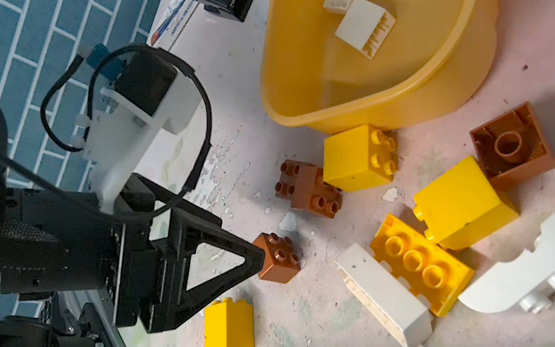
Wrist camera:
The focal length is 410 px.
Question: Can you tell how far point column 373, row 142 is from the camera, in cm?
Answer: 28.4

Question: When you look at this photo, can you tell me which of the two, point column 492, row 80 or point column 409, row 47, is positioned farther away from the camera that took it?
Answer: point column 409, row 47

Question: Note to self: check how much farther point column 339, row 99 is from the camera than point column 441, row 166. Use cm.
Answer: 7.7

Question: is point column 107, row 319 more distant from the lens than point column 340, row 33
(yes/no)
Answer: Yes.

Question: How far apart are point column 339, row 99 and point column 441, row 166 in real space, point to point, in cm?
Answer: 10.9

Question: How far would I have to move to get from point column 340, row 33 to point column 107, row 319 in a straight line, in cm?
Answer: 45.5

